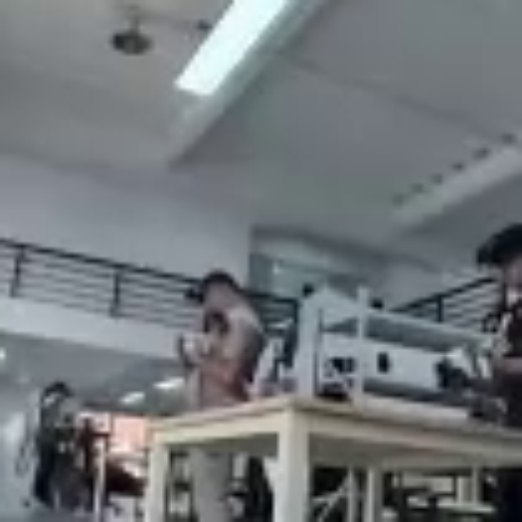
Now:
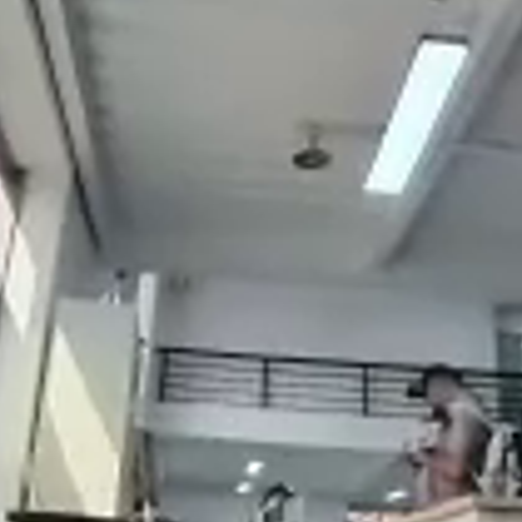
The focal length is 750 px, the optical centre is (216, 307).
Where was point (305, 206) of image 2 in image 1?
[102, 91]
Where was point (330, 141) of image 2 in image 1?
[151, 28]
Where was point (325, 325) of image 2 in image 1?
[82, 220]
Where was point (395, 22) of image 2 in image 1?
out of view
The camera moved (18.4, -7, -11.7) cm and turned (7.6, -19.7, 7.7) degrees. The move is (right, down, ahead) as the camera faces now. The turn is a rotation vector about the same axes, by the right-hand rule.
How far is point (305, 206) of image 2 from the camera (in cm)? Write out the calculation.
In image 1: (102, 91)
Lens distortion: too large to triangulate
Depth by eye ≈ 469.7 cm
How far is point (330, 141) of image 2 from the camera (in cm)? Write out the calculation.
In image 1: (151, 28)
Lens distortion: too large to triangulate
Depth by eye ≈ 403.5 cm
